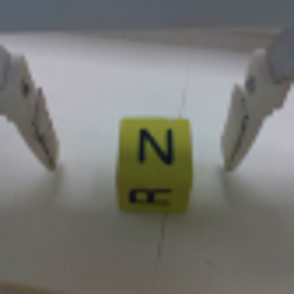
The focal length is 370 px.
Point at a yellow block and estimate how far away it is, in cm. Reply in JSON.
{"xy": [152, 166], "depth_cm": 16.0}
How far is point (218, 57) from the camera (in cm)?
25.7
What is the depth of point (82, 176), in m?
0.201
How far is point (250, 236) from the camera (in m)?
0.182
